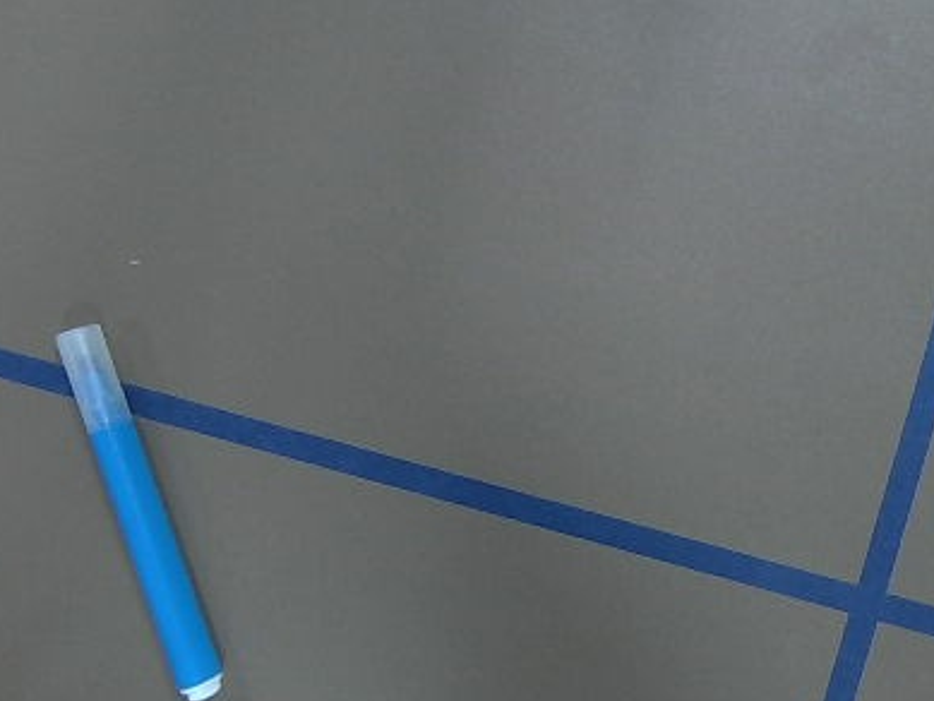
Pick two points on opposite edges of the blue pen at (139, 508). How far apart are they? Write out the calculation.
Real span ≈ 13.2 cm
Opposite edges: (77, 330), (206, 697)
Span in pixels = sqrt((206 - 77)^2 + (697 - 330)^2) = 389 px
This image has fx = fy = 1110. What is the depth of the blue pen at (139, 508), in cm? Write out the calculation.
Distance from the camera = focal length * real span / span in pixels = 1110 * 13.2 / 389 = 37.7 cm
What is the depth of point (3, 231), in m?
0.387
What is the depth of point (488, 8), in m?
0.382
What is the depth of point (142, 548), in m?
0.375
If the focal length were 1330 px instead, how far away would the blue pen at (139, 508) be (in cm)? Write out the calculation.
Distance from the camera = focal length * real span / span in pixels = 1330 * 13.2 / 389 = 45.1 cm
